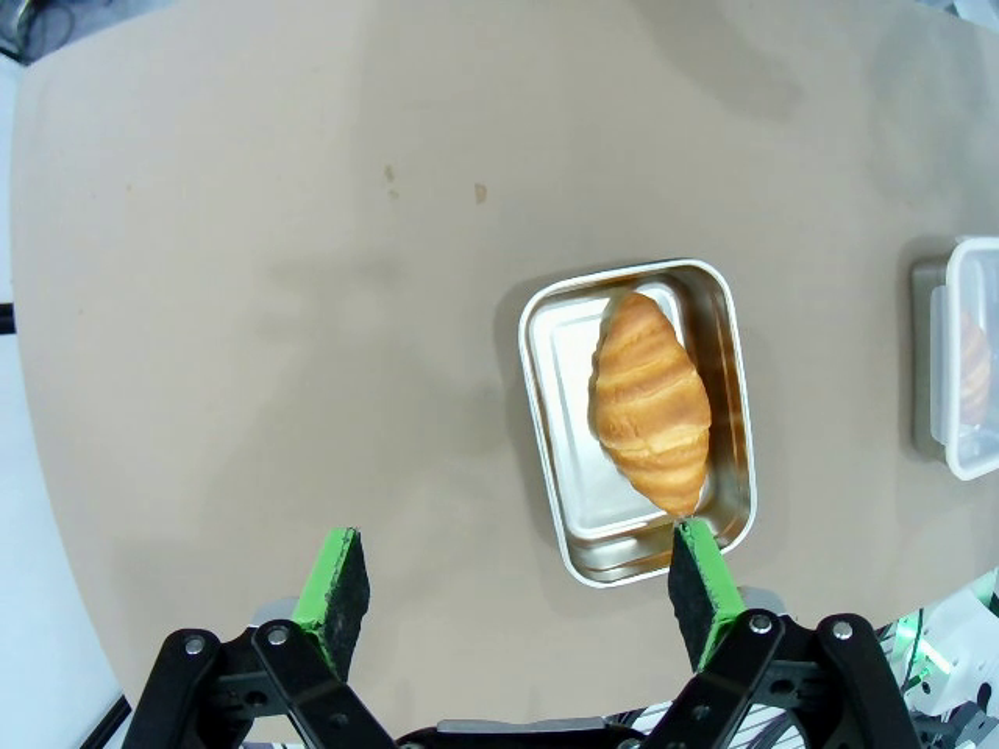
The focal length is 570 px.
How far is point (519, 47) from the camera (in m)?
0.329
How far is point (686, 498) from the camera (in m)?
0.337
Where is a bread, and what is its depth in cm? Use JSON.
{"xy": [650, 398], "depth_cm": 32.1}
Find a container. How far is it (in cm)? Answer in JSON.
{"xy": [956, 289], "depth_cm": 31.1}
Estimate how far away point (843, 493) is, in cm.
39.0
